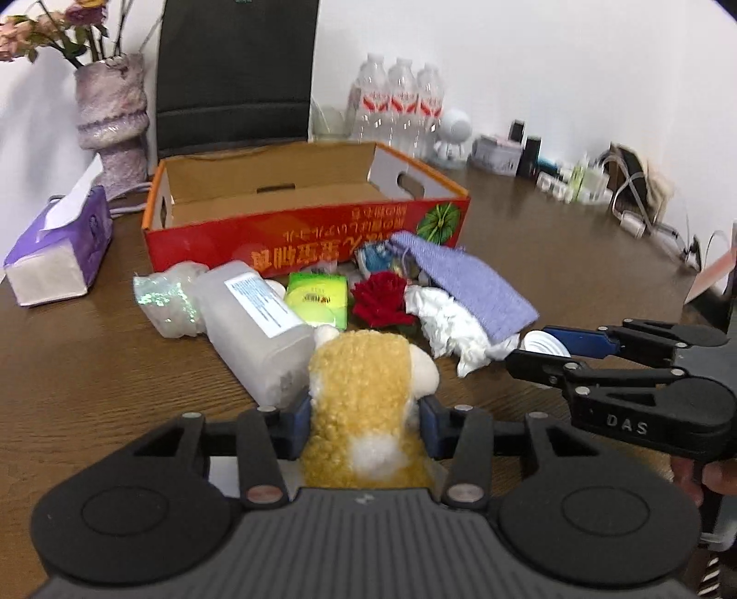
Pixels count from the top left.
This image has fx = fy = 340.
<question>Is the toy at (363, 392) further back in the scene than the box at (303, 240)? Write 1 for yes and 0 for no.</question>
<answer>0</answer>
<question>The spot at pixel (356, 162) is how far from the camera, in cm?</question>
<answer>I'd say 49.9 centimeters.</answer>
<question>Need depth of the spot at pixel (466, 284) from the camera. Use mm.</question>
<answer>286 millimeters.</answer>
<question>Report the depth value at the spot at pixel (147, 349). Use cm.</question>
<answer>About 22.6 centimeters from the camera.</answer>
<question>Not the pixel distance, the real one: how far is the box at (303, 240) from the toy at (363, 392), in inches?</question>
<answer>It's about 7.8 inches.</answer>
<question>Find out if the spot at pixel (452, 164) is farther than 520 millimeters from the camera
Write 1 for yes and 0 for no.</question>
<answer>1</answer>
